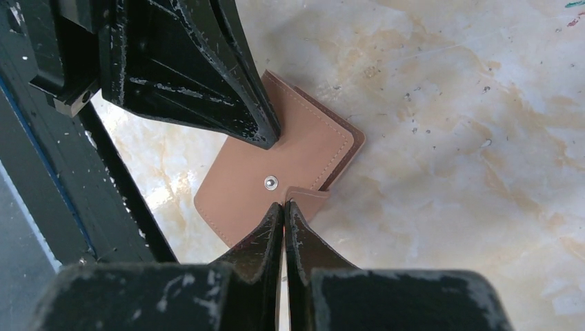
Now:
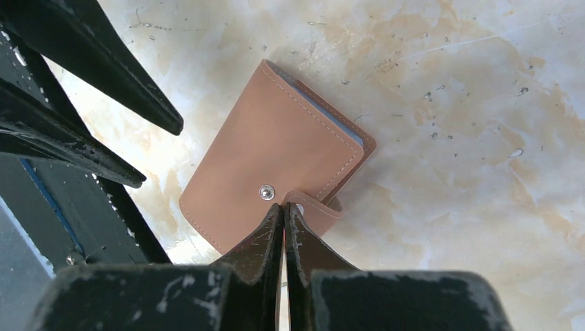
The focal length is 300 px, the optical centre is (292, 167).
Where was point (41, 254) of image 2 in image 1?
[55, 258]
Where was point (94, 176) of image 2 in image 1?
[112, 180]
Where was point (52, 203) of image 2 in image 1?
[71, 207]
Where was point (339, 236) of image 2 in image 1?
[334, 228]
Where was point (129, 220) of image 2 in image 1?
[141, 221]
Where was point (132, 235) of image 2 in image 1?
[143, 236]
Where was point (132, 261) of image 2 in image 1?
[140, 261]
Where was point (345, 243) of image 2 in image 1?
[340, 234]
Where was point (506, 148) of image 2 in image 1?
[477, 139]
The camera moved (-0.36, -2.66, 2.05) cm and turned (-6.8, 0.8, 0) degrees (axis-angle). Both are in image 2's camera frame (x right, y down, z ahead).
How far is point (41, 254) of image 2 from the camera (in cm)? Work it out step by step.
Match in image 1: (55, 258)
Lens distortion: small
Corrected for the turn = (55, 258) rotated by (6.8, -0.8, 0) degrees = (55, 221)
Disparity in y = 221 - 254 = -33 px
Pixels from centre = 221 - 167 = 54 px
Depth = (focal length · move down - pixels from centre · move ahead) / disparity = (300 · (-2.66) - 54 · 2.05) / (-33) = (-798 - 110.7) / (-33) = -908.7 / (-33) = 27.5 cm
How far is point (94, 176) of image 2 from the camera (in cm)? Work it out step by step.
Match in image 1: (112, 180)
Lens distortion: small
Corrected for the turn = (112, 180) rotated by (6.8, -0.8, 0) degrees = (106, 144)
Disparity in y = 144 - 176 = -32 px
Pixels from centre = 144 - 167 = -23 px
Depth = (focal length · move down - pixels from centre · move ahead) / disparity = (300 · (-2.66) - (-23) · 2.05) / (-32) = (-798 - (-47.15)) / (-32) = -750.85 / (-32) = 23.5 cm
